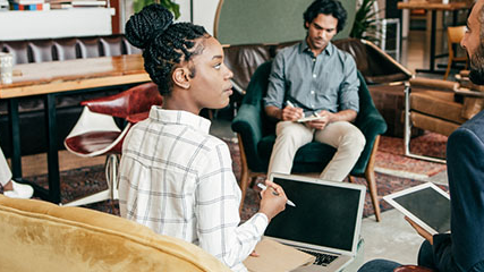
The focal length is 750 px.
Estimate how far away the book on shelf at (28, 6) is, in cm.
609.8
